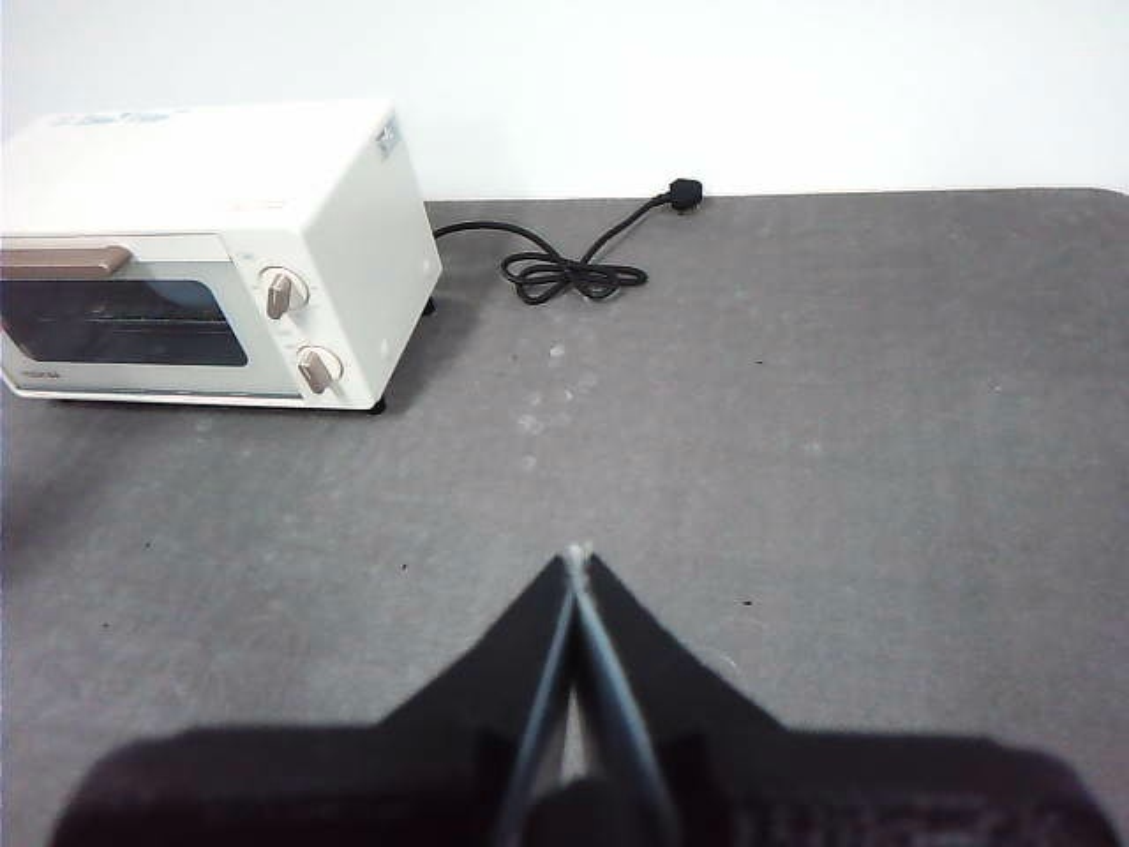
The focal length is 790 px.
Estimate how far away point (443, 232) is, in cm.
86.3
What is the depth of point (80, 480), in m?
0.68
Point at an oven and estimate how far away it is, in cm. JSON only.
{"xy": [214, 196], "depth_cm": 58.5}
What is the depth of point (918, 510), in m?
0.57
